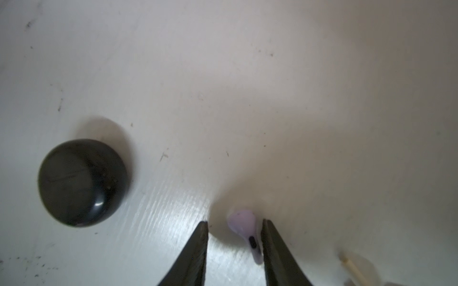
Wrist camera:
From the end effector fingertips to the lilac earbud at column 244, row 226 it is 0.7 centimeters.
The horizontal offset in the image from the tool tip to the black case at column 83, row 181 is 8.3 centimeters left.
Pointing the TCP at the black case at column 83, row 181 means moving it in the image up.
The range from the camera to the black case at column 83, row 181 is 8.9 centimeters.
